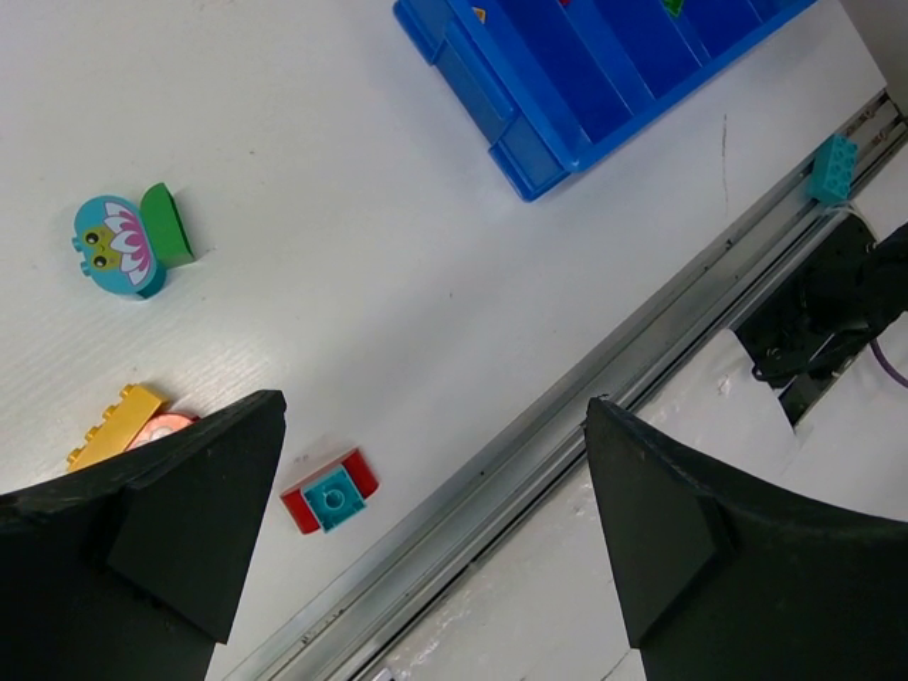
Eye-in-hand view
Prompt: What's the end-to-end length of the teal brick at pixel x=832, y=168, in cm? Just the number.
Response: 7.4

Prompt: Quick one: is the teal brick at pixel x=832, y=168 under 6 centimeters wide? Yes or no?
Response: Yes.

Prompt: the teal brick at pixel x=832, y=168 vs the teal-and-green lego at pixel x=121, y=244, which is further away
Response: teal brick

